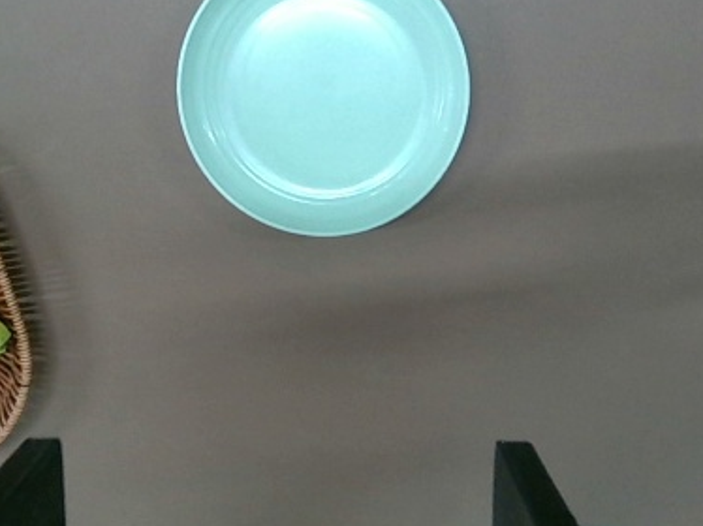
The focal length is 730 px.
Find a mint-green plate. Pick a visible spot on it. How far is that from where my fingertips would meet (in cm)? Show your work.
Where the fingertips would meet: pixel (281, 456), depth ≈ 16.4 cm
Mint-green plate: pixel (324, 83), depth ≈ 50.6 cm
Ahead = object depth - fingertip depth = 50.6 - 16.4 = 34.2 cm
Right of the fingertips ≈ 0.8 cm
Down from the fingertips ≈ -13.0 cm
Straight-line distance = √(ahead² + right² + down²) = √(34.2² + 0.8² + (-13.0)²) = 36.6 cm
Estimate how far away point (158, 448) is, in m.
0.57
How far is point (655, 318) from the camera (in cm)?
52.2
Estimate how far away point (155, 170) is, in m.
0.53
